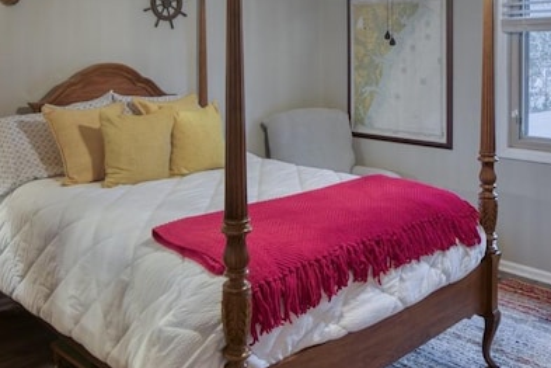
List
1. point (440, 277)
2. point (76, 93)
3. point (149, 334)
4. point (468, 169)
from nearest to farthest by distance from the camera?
point (149, 334) < point (440, 277) < point (76, 93) < point (468, 169)

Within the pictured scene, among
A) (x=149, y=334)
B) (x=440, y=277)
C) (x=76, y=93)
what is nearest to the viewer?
(x=149, y=334)

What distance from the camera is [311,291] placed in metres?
2.09

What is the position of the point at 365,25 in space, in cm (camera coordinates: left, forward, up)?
(-70, 486, 124)

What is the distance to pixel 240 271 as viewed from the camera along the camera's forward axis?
1.83 m

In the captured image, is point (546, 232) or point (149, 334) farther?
point (546, 232)

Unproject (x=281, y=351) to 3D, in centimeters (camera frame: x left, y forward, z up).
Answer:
(-2, 204, -53)

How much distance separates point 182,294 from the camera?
6.66 feet

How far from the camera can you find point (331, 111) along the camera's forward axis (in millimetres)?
4965

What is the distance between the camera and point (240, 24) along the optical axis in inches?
68.5

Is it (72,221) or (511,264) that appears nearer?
(72,221)

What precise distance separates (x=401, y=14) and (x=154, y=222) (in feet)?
9.43

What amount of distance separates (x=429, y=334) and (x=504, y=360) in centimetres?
64

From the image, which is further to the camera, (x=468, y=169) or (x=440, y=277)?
(x=468, y=169)

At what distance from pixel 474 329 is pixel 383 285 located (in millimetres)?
1255

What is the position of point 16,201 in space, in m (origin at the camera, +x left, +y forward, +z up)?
(1.27, 3.09, -0.08)

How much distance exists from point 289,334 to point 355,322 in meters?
0.31

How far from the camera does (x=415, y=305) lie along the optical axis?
2.57 m

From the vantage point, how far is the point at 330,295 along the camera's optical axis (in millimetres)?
2161

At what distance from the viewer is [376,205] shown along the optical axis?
2648 mm

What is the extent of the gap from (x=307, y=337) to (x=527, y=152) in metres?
2.53

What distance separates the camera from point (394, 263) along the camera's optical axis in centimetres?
241

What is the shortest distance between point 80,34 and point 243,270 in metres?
2.52
